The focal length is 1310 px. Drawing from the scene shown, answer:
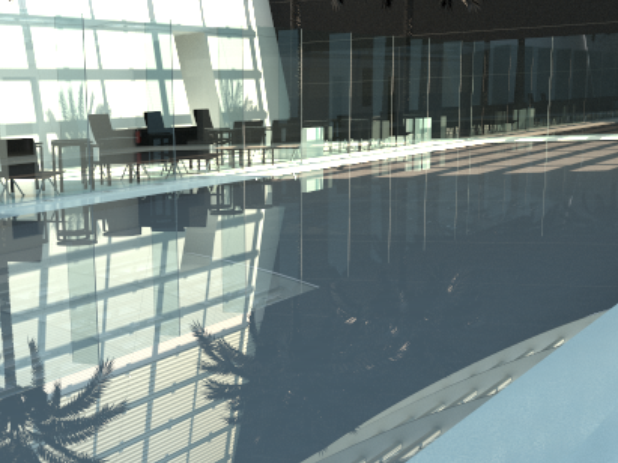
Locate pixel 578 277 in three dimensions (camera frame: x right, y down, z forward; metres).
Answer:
(1.91, 0.36, 9.92)

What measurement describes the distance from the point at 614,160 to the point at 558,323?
19.0 meters

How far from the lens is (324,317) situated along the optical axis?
27.2 ft

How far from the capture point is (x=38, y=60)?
19.7 m

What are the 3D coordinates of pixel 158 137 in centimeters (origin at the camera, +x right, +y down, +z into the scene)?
(-257, -158, 2308)

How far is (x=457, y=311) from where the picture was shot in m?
8.43

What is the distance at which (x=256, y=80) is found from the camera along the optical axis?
87.6 feet

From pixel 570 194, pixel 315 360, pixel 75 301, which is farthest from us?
pixel 570 194

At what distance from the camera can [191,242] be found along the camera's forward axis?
13.2 m

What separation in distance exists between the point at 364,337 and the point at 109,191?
1401 cm

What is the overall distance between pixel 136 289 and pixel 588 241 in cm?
448

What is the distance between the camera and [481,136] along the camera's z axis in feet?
132

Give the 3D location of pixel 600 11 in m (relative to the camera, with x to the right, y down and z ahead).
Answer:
(7.94, -5.83, 40.19)

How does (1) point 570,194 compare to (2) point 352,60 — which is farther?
(2) point 352,60

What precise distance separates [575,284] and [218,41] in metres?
16.4

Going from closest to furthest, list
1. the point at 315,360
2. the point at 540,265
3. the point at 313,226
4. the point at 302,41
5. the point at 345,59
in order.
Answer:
the point at 315,360, the point at 540,265, the point at 313,226, the point at 302,41, the point at 345,59

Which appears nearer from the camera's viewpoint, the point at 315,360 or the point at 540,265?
the point at 315,360

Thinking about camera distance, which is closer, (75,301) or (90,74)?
(75,301)

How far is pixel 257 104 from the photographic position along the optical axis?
26.8m

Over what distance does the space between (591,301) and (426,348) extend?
6.34ft

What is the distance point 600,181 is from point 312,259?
32.6ft

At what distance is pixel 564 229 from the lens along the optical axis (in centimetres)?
1347

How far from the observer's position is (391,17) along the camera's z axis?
139ft
